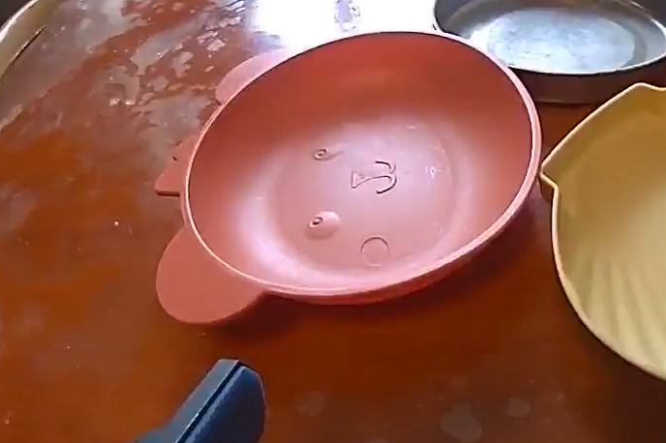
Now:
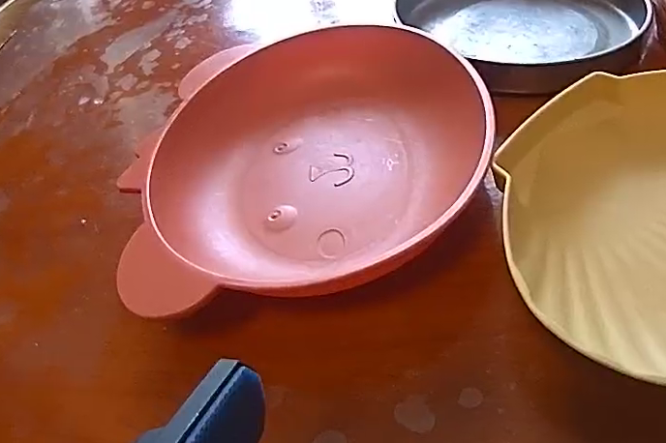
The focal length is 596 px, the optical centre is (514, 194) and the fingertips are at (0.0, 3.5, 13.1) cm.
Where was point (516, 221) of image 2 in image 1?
[564, 231]
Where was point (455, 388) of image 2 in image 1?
[501, 398]
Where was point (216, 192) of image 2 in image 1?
[256, 197]
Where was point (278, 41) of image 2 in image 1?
[317, 45]
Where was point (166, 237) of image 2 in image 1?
[206, 241]
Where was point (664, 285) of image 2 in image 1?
out of view
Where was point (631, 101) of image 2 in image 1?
out of view
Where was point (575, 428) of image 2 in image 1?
[620, 439]
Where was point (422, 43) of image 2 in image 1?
[464, 50]
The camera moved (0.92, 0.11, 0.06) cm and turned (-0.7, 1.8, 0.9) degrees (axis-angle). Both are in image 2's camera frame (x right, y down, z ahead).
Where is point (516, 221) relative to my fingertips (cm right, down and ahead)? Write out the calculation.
Same point in image 1: (564, 231)
Lens distortion: small
With the camera's turn undone = (564, 231) rotated by (0.7, -1.8, -0.9) degrees = (546, 223)
Shift in x = 546 - 516 = 30 px
Pixels from centre = 546 - 514 = 32 px
Depth = (focal length · move right - pixels from centre · move ahead) / shift = (596 · 0.92 - 32 · 0.06) / 30 = (548.32 - 1.92) / 30 = 546.4 / 30 = 18.2 cm
Right of the camera = (x - centre x) · depth / focal length = (516 - 514) · 18.2 / 596 = 0.1 cm
Down from the camera = (y - centre y) · depth / focal length = (221 - 194) · 18.2 / 596 = 0.8 cm
Offset = (right, down, depth) - fingertips = (0.1, 0.8, 18.2) - (0.0, 3.5, 13.1) = (0.1, -2.7, 5.1) cm
Would closing now pinch that exact spot? no
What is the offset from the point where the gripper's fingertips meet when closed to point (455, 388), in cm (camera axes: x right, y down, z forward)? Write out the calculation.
Same point in image 1: (501, 398)
Lens distortion: too large to triangulate
Depth by eye ≈ 16.7 cm
Right of the camera ≈ -1.7 cm
Down from the camera ≈ 5.6 cm
Offset = (right, down, depth) - fingertips = (-1.7, 5.6, 16.7) - (0.0, 3.5, 13.1) = (-1.7, 2.1, 3.6) cm
Would closing now pinch that exact spot? no
